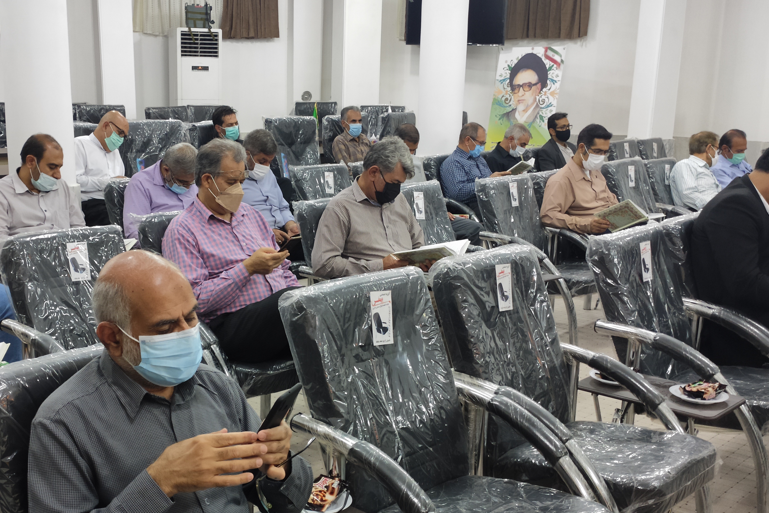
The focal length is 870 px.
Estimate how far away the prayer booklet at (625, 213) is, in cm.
555.3
